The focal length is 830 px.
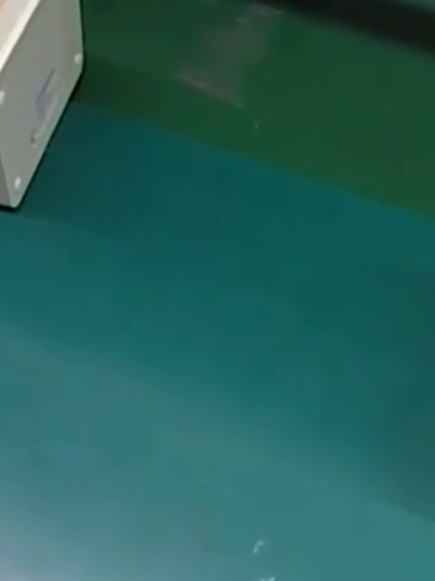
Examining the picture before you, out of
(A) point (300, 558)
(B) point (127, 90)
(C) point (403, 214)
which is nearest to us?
(A) point (300, 558)

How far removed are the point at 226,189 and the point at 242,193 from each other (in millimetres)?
12

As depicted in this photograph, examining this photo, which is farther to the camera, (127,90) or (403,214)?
(127,90)

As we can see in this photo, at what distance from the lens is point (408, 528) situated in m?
0.432

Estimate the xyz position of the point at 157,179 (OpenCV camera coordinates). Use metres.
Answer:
(-0.040, -0.075, 0.567)

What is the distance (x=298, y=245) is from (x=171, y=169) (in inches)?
4.08

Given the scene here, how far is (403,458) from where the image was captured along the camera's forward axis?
1.517 ft

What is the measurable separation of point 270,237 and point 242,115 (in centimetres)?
11.1

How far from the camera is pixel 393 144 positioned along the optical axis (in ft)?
2.130

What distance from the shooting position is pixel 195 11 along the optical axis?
2.199 ft

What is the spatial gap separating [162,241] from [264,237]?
6.7 cm

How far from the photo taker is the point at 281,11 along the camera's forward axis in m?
0.661

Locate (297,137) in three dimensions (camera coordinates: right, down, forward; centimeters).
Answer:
(6.3, -11.9, 64.7)

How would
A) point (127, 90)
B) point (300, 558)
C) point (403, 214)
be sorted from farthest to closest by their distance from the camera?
point (127, 90) > point (403, 214) > point (300, 558)

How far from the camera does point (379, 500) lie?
449 millimetres

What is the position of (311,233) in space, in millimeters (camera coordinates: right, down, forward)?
(62, -37, 543)

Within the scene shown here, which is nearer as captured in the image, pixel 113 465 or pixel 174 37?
pixel 113 465

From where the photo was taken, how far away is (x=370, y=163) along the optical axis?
0.653 m

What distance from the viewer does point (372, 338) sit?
51.4 cm

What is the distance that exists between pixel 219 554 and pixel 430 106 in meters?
0.375

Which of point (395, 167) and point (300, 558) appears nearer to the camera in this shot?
point (300, 558)

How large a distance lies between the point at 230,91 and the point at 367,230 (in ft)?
0.520

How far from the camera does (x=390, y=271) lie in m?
0.523
